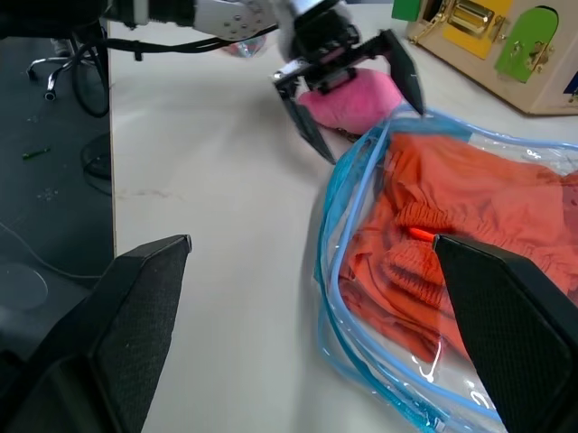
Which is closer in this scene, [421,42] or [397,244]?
[397,244]

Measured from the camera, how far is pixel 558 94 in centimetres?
40.5

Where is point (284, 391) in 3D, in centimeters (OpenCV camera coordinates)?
(0.0, 9.0, 18.1)

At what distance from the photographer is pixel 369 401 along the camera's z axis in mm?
177

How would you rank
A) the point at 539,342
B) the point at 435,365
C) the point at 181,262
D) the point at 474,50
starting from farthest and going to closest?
the point at 474,50 > the point at 435,365 > the point at 181,262 > the point at 539,342

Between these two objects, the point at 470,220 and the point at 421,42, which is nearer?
the point at 470,220

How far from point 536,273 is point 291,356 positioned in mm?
147

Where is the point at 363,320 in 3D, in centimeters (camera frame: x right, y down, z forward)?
(4.4, 6.0, 20.2)

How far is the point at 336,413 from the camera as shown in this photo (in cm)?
17.3

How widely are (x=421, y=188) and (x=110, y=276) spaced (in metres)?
0.23

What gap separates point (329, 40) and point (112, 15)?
0.579 feet

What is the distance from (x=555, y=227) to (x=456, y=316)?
0.660ft

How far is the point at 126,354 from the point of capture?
0.06 metres

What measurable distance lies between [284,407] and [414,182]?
0.17 meters

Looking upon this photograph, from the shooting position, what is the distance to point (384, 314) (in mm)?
201

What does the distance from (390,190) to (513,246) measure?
0.277ft

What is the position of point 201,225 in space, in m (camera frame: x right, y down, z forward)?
(-0.061, 0.008, 0.263)

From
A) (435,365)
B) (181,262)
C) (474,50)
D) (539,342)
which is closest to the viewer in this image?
(539,342)

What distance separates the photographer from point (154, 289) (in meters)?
0.08

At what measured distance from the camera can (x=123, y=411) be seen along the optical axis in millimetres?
62

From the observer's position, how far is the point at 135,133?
340 mm

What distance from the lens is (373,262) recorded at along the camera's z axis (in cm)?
21.5

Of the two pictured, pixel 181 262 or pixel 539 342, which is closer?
pixel 539 342
